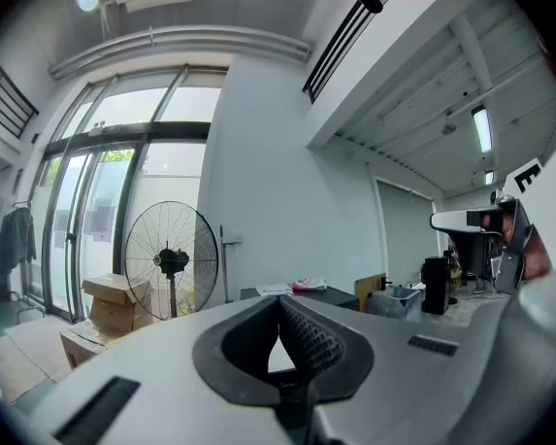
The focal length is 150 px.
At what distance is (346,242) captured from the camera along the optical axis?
5.979 feet

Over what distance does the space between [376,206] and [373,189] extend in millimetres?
298

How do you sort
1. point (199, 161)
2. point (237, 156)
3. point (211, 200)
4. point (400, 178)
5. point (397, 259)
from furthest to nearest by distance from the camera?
point (400, 178), point (397, 259), point (199, 161), point (237, 156), point (211, 200)

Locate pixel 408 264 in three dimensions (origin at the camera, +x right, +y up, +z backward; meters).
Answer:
(2.742, -0.888, -2.448)

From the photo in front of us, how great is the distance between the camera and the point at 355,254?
1843 millimetres

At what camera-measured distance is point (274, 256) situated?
146.0cm

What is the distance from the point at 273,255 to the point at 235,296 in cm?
54.5

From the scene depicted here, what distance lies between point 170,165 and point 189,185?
42.3cm

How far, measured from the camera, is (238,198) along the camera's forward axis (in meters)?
1.454

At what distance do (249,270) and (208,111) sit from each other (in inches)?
96.74

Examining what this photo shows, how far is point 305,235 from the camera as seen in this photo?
162.8 cm

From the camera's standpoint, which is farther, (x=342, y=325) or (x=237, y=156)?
(x=237, y=156)

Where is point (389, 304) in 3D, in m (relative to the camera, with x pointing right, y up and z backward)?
(1.400, -1.027, -1.442)

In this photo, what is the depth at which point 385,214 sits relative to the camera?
7.926 ft

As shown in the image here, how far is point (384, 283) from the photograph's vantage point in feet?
6.254

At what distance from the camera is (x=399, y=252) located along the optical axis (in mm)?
2388

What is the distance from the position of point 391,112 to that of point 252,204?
7.503 ft

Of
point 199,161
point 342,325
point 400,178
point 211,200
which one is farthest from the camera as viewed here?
point 400,178

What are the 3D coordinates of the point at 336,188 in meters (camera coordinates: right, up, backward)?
(0.807, 0.466, -1.936)

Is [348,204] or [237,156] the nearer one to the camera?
[237,156]

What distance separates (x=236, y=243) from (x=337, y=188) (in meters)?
1.509

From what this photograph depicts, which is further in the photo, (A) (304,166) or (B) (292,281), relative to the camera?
(A) (304,166)

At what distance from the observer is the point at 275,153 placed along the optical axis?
171.4 centimetres
